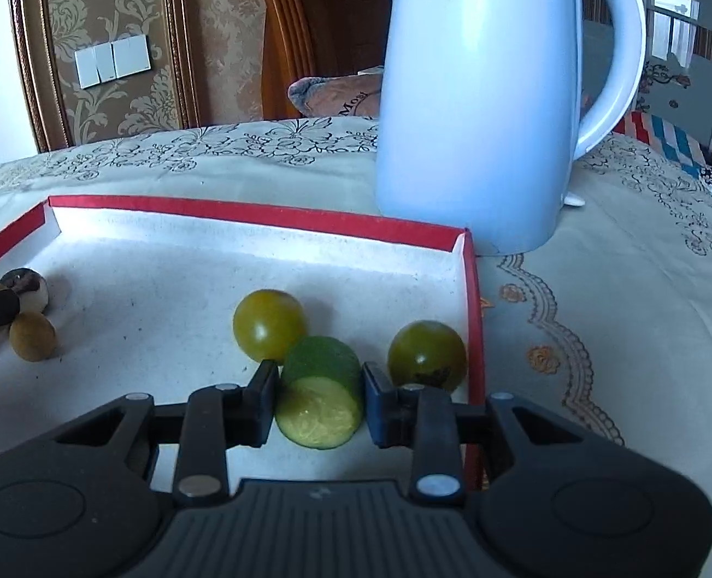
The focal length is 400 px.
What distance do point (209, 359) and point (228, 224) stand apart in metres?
0.09

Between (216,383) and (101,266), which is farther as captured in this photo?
(101,266)

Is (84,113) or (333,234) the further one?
(84,113)

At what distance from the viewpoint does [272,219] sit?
0.23 metres

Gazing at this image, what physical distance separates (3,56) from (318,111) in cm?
76.0

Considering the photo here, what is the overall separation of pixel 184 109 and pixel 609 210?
37.04 inches

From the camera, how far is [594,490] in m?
0.05

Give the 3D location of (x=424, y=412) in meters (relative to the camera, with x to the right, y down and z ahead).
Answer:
(0.015, 0.027, 0.086)

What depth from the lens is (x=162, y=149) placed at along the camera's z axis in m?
0.42

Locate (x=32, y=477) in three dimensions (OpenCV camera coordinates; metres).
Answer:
(-0.051, 0.032, 0.045)

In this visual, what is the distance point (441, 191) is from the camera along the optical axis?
0.843 feet

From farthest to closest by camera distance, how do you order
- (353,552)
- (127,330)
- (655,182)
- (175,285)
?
(655,182) > (175,285) > (127,330) > (353,552)

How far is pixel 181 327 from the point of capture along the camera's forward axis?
0.20 m

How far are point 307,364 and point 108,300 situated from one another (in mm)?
158

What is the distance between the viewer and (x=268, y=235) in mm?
237

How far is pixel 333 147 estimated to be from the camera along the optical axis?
0.41 m

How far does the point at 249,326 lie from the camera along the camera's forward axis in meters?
0.17

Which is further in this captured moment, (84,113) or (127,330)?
(84,113)

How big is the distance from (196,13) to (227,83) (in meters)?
0.23

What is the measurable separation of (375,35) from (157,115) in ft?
2.45

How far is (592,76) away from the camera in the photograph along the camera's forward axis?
2.57 m

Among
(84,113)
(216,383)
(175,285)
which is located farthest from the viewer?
(84,113)

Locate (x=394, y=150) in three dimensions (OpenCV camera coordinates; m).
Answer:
(0.028, -0.095, 0.270)
